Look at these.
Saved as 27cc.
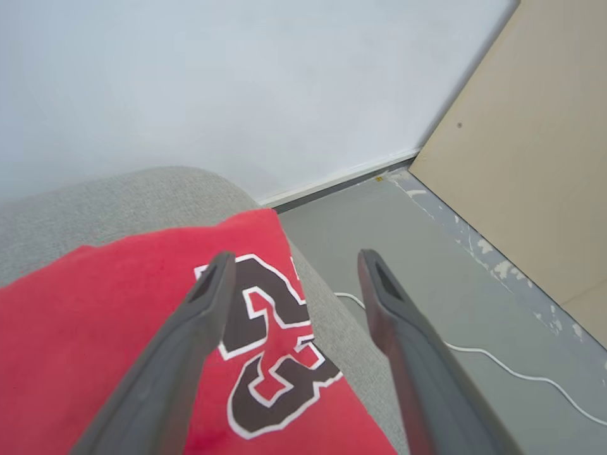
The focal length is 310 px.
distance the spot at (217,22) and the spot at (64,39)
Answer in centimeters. 16.0 centimetres
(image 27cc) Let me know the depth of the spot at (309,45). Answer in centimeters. Its depth is about 47.7 centimetres.
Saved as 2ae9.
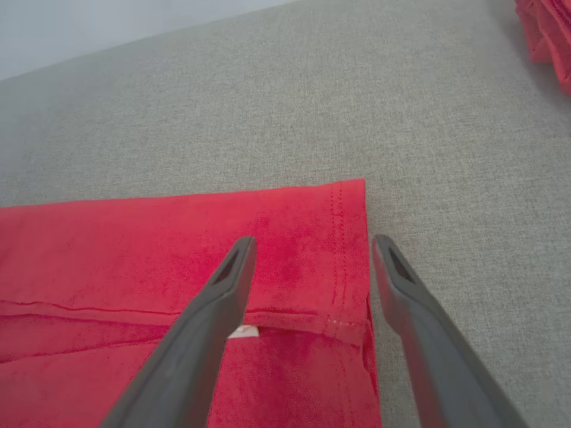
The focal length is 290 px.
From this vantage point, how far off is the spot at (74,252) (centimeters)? 20.4 centimetres from the camera.
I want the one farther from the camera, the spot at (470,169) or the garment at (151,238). The garment at (151,238), I'd say.
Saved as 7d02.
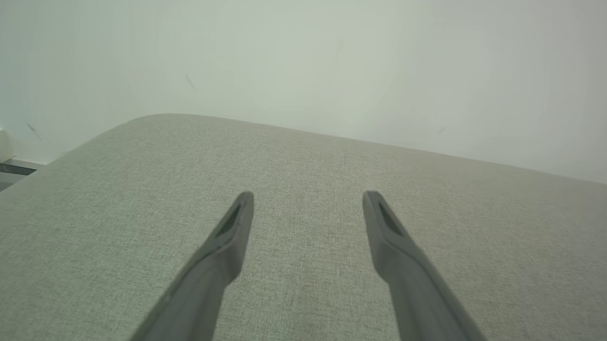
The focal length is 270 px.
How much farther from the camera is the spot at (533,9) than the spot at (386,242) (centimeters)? The spot at (533,9) is farther by 42.7 centimetres.
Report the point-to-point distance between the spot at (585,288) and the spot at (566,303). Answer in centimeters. ~3.7 centimetres
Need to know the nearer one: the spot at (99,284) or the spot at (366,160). Going with the spot at (99,284).
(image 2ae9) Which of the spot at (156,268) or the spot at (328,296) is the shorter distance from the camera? The spot at (328,296).
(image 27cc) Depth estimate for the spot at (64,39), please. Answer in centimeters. Looks like 30.0 centimetres.
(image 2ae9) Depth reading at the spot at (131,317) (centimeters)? It's roughly 17.2 centimetres from the lens.
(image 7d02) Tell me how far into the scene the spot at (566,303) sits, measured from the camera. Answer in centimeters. Around 20.9 centimetres.
